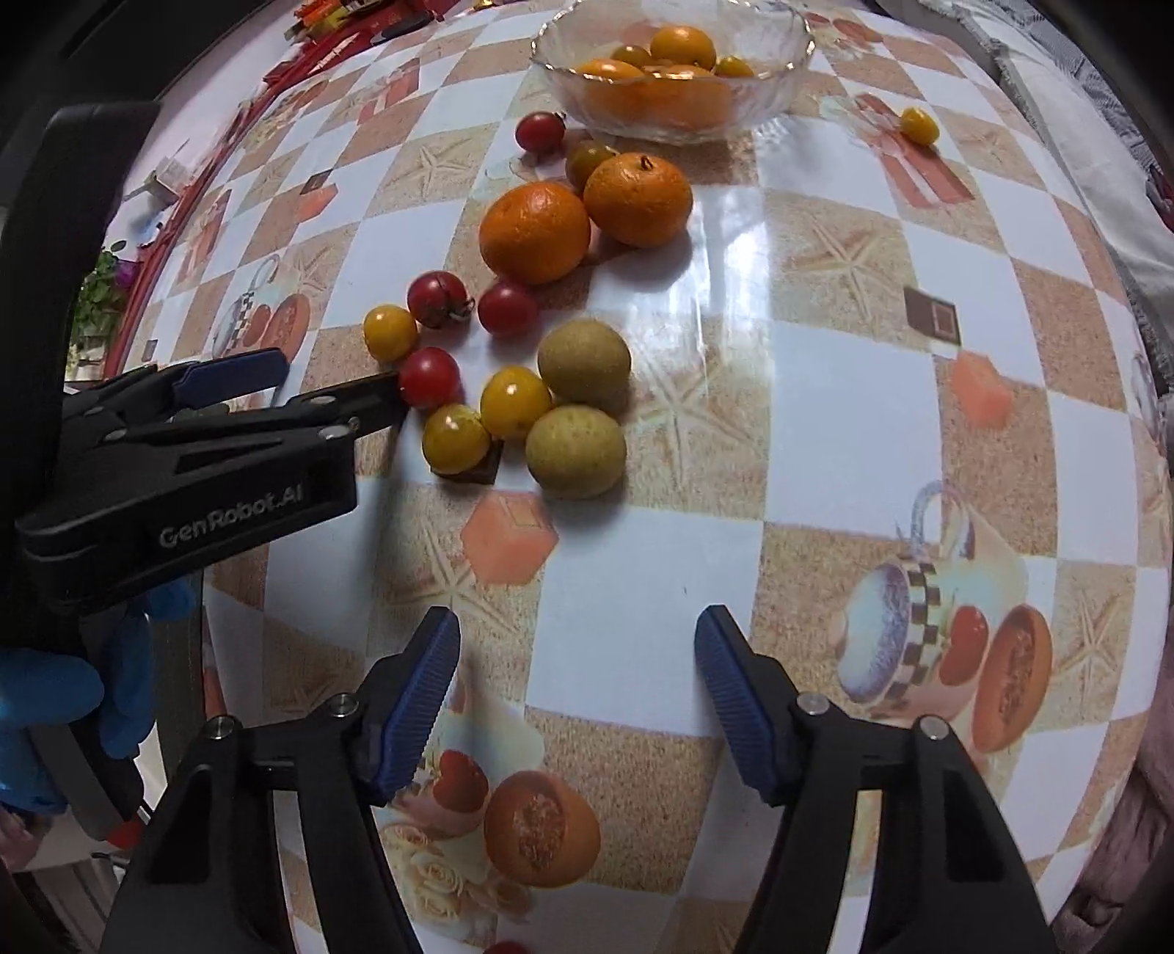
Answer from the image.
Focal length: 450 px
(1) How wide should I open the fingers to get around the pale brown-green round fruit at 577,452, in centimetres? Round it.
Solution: 3
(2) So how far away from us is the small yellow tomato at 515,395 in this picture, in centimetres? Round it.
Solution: 13
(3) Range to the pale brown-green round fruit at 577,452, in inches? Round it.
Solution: 5
